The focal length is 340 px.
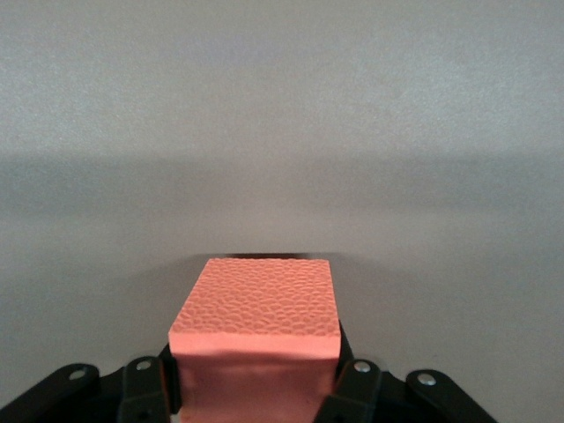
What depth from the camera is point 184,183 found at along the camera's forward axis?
0.172m

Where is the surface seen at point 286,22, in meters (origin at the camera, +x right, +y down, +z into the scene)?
(0.001, -0.090, 0.159)

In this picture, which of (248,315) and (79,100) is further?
(79,100)

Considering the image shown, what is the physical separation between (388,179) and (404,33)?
0.231ft

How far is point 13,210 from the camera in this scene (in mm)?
171

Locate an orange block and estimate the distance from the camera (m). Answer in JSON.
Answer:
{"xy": [256, 322], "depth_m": 0.117}

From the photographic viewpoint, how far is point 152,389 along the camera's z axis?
97 millimetres

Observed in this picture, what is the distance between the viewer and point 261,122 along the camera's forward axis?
0.551 ft

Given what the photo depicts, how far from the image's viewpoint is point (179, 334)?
11.3 centimetres

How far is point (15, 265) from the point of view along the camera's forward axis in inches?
6.97

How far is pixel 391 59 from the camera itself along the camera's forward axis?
165mm

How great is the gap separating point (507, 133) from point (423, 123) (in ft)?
0.148

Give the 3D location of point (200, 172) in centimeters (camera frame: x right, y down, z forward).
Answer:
(-4.2, -2.2, 17.1)

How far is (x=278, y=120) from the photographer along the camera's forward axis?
168 millimetres

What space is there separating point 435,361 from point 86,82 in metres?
0.241

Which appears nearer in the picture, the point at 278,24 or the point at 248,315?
the point at 248,315

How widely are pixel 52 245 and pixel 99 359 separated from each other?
0.069m

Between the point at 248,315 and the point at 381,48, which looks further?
the point at 381,48
